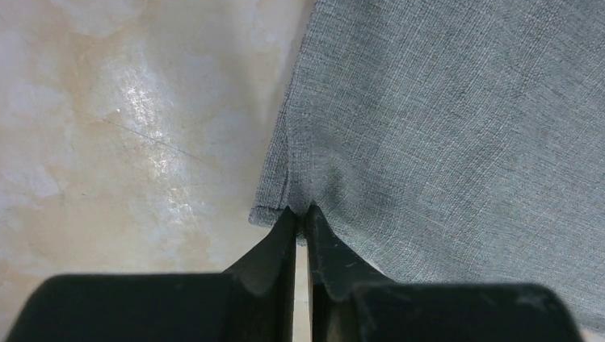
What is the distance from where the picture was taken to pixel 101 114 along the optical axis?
0.130 meters

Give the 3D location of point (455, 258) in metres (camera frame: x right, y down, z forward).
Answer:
(0.074, 0.042, 0.167)

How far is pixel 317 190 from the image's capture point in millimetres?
144

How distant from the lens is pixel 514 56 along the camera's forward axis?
0.413 feet

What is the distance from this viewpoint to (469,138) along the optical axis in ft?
0.456

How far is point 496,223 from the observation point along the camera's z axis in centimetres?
15.8

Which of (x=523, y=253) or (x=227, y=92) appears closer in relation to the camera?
(x=227, y=92)

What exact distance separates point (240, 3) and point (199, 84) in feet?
0.104

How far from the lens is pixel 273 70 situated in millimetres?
126

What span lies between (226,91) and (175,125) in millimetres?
24

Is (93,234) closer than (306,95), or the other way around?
(306,95)

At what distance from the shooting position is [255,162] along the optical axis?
14.2cm

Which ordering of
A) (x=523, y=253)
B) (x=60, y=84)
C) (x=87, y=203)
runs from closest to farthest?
1. (x=60, y=84)
2. (x=87, y=203)
3. (x=523, y=253)

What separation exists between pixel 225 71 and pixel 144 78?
0.029 metres

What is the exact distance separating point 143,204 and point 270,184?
0.056m

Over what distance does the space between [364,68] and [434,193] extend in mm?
63

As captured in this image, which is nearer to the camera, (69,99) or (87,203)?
(69,99)

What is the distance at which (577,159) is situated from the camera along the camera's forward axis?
146mm

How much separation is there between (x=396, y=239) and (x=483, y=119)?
63mm

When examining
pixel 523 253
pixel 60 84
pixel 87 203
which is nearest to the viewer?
pixel 60 84

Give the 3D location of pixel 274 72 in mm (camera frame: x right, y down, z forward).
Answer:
(-10, -36, 126)

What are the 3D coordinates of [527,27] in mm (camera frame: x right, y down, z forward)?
(79, -50, 121)

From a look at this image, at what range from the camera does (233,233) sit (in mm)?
158
